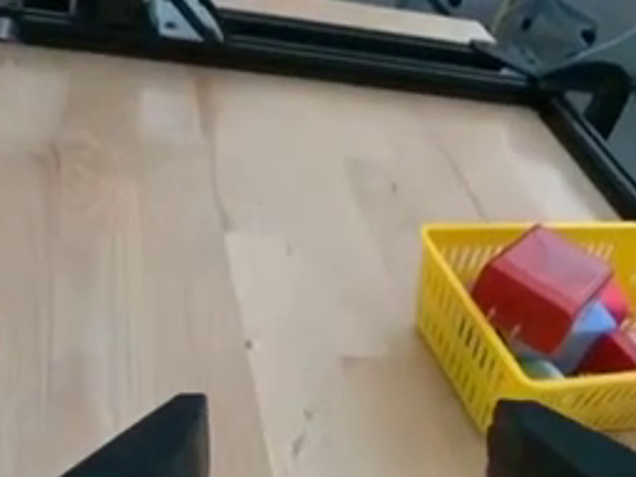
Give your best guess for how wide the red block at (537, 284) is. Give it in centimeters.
4.2 centimeters
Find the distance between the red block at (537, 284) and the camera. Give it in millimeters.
360 millimeters
